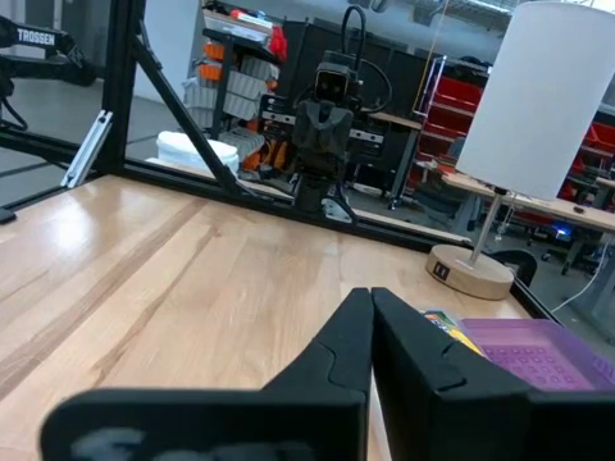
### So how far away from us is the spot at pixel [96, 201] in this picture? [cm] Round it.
61

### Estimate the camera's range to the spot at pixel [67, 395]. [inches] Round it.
11

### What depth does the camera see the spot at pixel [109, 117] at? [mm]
699

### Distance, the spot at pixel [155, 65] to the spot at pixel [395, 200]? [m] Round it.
3.73

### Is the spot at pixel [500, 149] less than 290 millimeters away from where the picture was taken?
nope

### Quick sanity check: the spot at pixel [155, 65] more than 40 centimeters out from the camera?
yep

